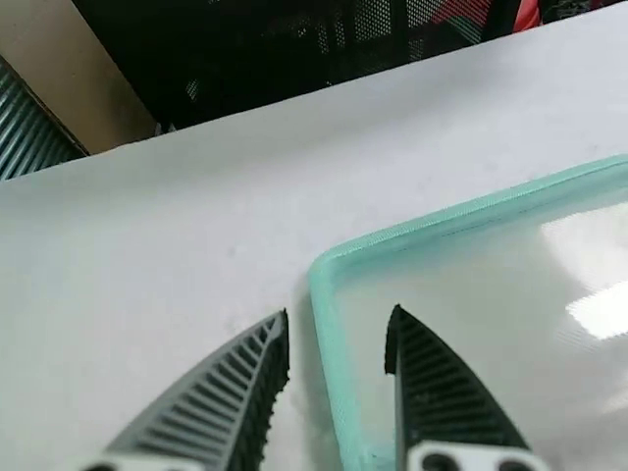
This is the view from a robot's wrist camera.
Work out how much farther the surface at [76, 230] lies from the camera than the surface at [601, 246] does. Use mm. 108 millimetres
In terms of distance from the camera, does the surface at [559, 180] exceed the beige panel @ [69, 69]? no
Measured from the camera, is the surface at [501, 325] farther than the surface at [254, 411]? yes
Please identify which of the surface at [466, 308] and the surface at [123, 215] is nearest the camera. the surface at [466, 308]
